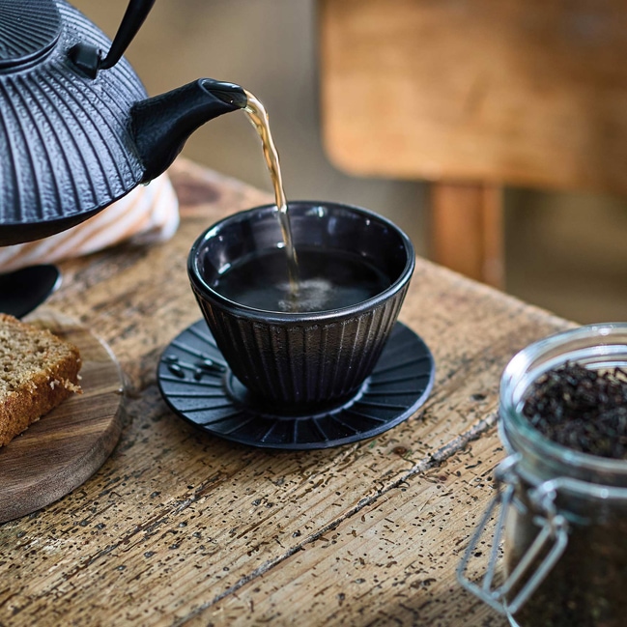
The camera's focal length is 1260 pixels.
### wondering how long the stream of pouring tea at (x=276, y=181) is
About 7.7 centimetres

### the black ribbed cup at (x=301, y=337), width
About 7.8 centimetres

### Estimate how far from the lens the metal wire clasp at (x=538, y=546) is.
About 35.2 centimetres

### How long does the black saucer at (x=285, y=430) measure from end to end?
About 10.1 centimetres

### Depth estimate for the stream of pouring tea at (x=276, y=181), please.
About 46.8 centimetres

